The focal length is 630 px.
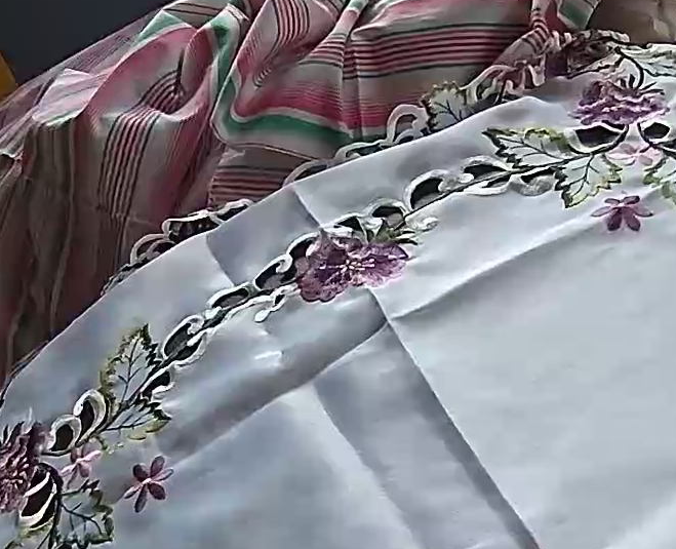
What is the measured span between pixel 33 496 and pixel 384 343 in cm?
20.8

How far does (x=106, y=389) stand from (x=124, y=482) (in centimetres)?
7.7

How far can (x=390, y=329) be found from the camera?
288mm

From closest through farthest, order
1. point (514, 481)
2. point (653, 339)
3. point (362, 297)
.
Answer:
point (514, 481) < point (653, 339) < point (362, 297)

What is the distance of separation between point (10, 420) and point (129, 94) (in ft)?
0.90

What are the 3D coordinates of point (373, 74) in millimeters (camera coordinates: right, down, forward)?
(23, -150, 450)

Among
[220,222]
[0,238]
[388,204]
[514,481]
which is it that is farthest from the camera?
[0,238]

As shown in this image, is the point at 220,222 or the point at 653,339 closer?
the point at 653,339

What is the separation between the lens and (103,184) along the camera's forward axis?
1.570 feet

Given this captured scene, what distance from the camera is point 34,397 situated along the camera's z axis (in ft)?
1.23

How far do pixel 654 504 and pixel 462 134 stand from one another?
10.68 inches

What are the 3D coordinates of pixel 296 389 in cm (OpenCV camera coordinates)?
(-1.9, 5.2, 28.2)

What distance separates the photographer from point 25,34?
0.76m

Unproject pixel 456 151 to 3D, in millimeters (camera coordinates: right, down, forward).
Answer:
(71, -79, 383)

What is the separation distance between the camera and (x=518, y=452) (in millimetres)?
214

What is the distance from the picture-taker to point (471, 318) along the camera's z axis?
0.900 feet

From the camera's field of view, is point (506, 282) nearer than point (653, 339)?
No

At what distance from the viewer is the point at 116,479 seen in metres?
0.29

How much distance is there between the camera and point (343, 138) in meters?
0.44

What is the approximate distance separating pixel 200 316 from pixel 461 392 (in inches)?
6.89

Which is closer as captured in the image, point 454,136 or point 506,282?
point 506,282

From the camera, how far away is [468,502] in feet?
0.68
